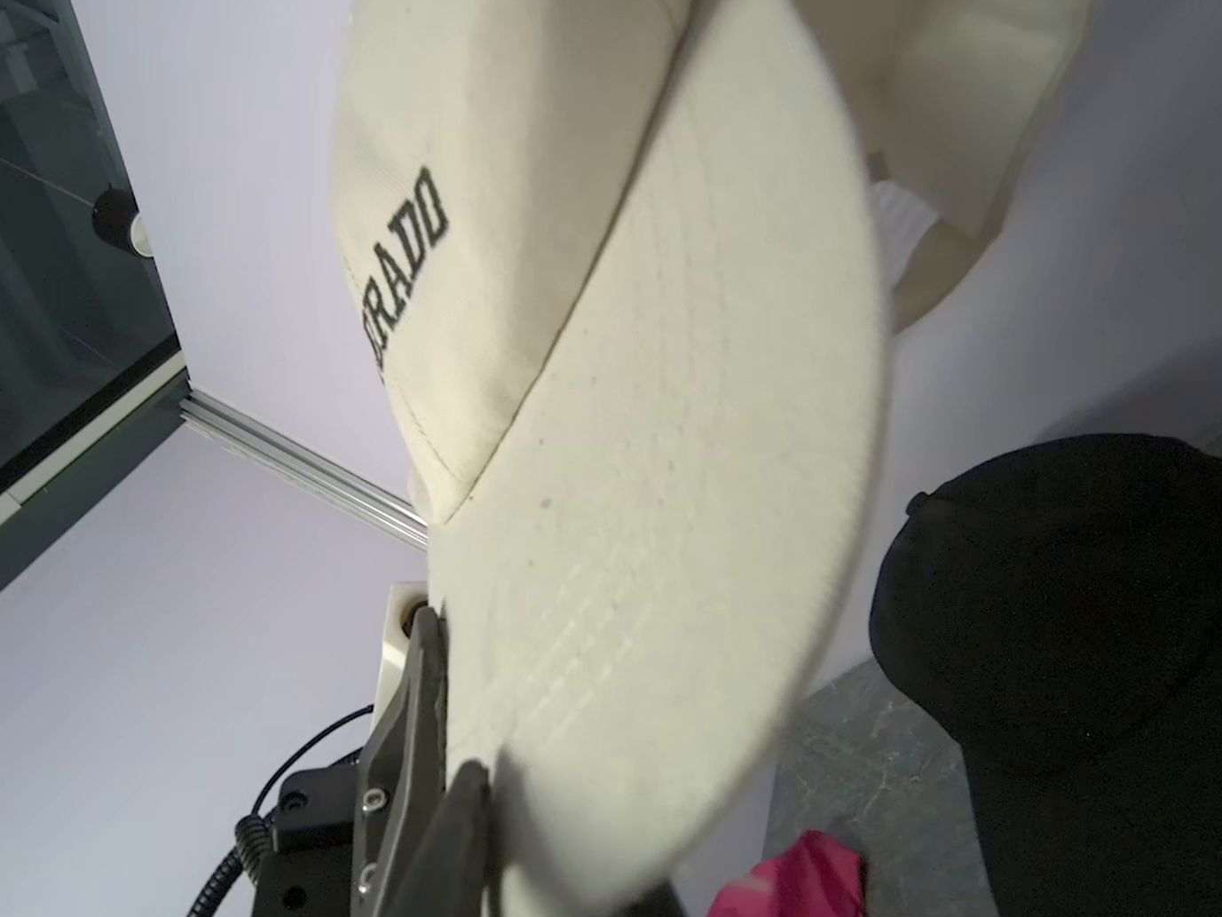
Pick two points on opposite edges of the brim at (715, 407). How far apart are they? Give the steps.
Physical size ≈ 9.0 cm
Edge pixels: (499, 848), (851, 132)
Apparent size = √((851 − 499)² + (848 − 132)²) = 798 px
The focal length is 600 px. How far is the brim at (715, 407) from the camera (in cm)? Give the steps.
Distance from the camera = focal length × physical size / apparent size = 600 × 9.0 / 798 = 6.8 cm
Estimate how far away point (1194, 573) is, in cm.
26.7
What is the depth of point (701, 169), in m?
0.074
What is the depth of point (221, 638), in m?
0.738
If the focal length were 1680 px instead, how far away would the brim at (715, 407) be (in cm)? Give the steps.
Distance from the camera = focal length × physical size / apparent size = 1680 × 9.0 / 798 = 18.9 cm
